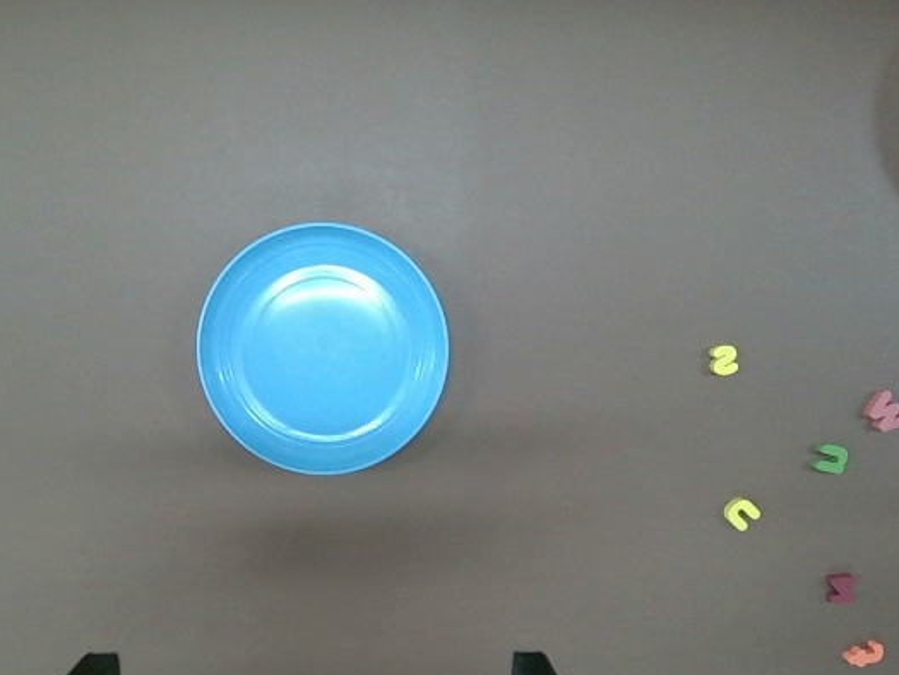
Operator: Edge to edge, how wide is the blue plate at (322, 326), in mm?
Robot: 196 mm
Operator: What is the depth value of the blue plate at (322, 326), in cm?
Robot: 53.4 cm
